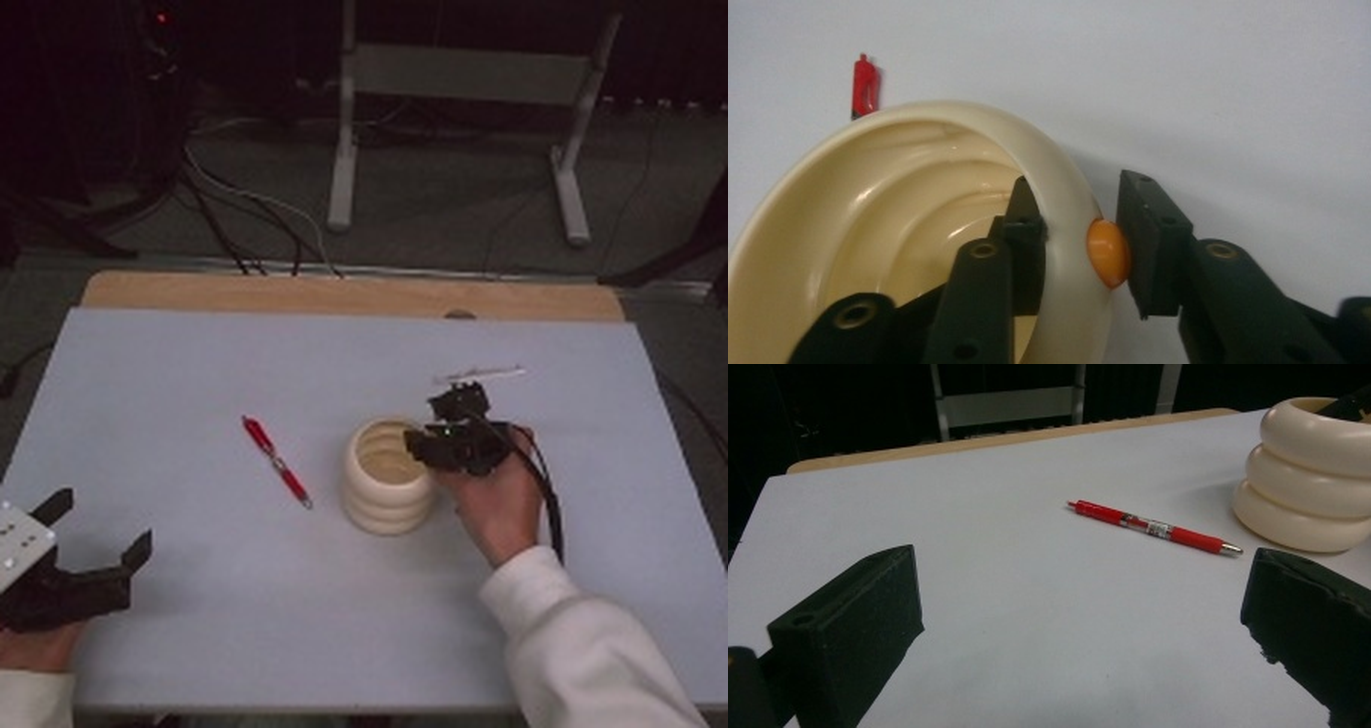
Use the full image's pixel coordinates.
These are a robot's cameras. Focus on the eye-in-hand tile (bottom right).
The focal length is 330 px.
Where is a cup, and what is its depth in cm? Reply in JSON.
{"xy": [1310, 479], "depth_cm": 23.5}
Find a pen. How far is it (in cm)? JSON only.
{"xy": [1158, 526], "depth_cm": 27.3}
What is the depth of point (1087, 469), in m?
0.385
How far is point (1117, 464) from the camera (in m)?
0.397
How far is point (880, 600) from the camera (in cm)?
7.1
